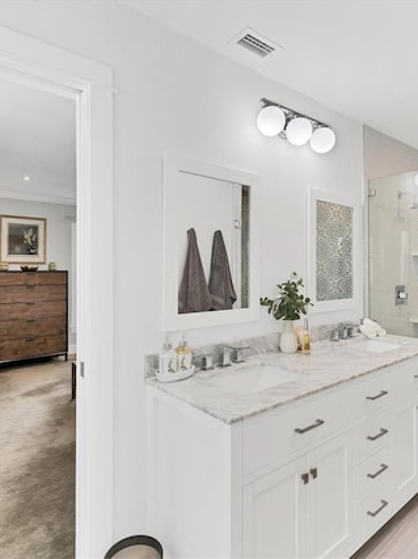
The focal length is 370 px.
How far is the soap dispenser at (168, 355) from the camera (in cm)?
164.7
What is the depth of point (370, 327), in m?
2.668
